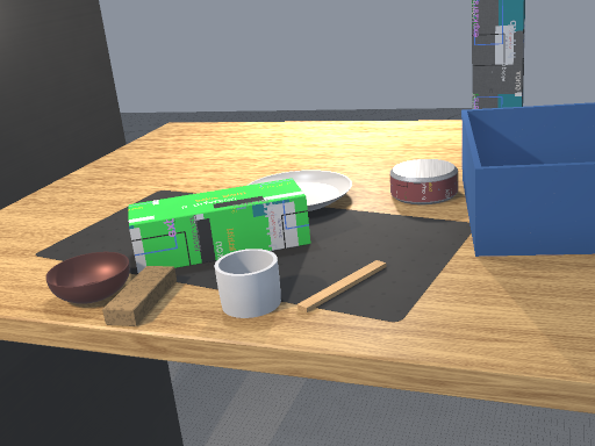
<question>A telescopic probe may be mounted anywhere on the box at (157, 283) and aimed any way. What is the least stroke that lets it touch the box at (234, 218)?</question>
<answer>1.9 cm</answer>
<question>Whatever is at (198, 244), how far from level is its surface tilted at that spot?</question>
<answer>90°</answer>
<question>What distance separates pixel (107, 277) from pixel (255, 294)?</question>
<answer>19.5 cm</answer>
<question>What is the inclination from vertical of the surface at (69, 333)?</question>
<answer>0°</answer>
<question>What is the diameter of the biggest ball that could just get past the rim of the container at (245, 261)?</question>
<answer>5.1 cm</answer>
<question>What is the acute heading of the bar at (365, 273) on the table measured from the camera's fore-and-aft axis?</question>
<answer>47°</answer>
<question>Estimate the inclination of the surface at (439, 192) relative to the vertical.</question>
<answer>0°</answer>
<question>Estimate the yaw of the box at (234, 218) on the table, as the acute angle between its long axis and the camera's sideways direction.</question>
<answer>13°</answer>
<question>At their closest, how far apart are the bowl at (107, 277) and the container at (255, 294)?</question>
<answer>10.3 cm</answer>
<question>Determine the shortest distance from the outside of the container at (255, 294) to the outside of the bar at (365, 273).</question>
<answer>1.9 cm</answer>
